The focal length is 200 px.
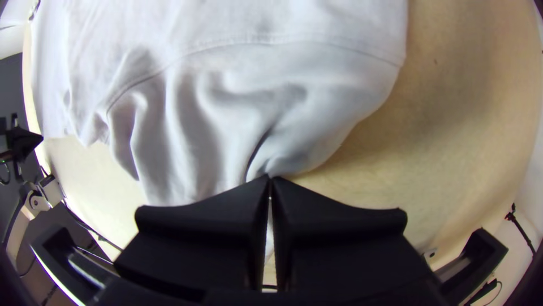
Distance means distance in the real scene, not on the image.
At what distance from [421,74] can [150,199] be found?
7.96 inches

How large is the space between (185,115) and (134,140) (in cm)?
4.6

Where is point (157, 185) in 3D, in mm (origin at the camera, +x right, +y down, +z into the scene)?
(-81, 40, 119)

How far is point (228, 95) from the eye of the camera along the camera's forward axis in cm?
9.5

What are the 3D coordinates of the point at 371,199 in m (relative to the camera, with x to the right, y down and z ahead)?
(0.069, 0.048, 0.113)

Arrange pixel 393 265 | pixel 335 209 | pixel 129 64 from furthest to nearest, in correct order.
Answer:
pixel 129 64 → pixel 335 209 → pixel 393 265

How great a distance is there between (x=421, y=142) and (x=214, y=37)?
0.441 ft

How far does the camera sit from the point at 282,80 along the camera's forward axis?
0.291 ft

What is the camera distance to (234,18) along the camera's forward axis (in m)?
0.08

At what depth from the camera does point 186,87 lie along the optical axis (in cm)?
9.6

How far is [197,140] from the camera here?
0.340ft

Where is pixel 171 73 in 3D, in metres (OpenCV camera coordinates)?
(-0.056, -0.031, 0.096)

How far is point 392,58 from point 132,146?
163 millimetres

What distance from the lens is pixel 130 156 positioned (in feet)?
0.38

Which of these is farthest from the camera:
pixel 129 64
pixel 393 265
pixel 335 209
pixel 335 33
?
pixel 129 64

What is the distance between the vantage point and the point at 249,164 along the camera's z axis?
10.3 centimetres

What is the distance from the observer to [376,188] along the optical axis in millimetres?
110

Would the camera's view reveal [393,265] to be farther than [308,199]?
No

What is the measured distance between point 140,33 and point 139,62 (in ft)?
0.06

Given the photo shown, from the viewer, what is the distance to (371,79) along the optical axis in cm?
8.1

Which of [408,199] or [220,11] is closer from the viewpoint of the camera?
[220,11]

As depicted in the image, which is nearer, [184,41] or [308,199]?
[308,199]
